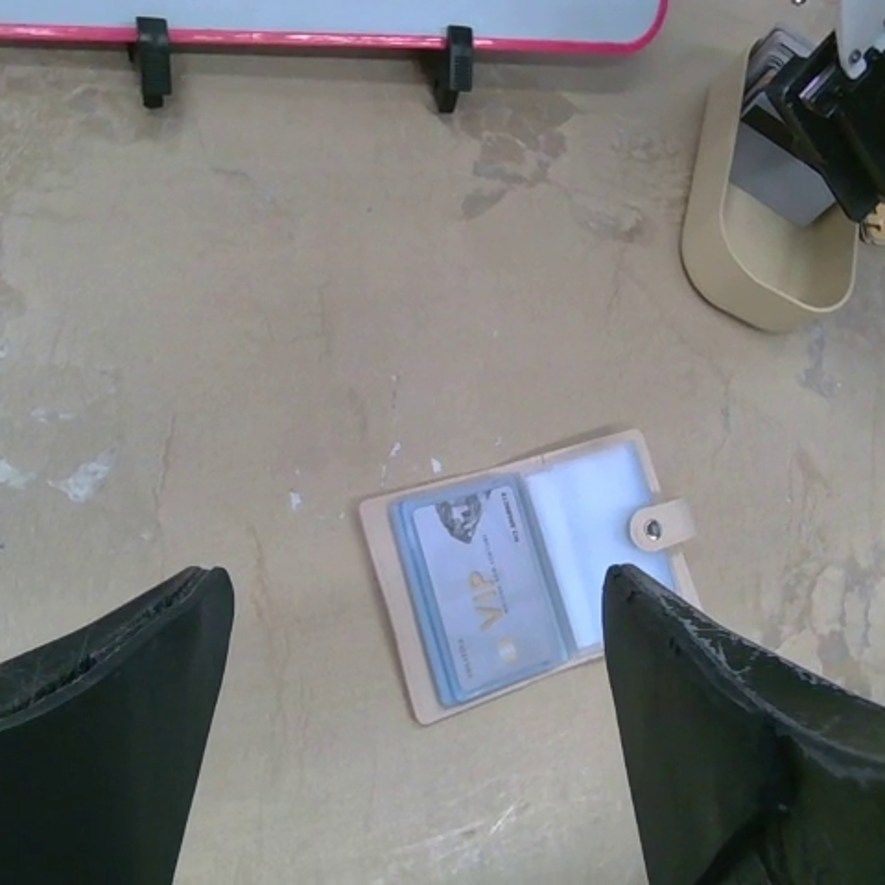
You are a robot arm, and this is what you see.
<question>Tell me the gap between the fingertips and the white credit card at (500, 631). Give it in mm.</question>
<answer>approx 232 mm</answer>
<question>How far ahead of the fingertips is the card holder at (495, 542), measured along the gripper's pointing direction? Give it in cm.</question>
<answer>Something like 14.2 cm.</answer>
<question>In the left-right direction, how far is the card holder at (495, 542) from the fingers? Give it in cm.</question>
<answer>2.6 cm right, approximately.</answer>
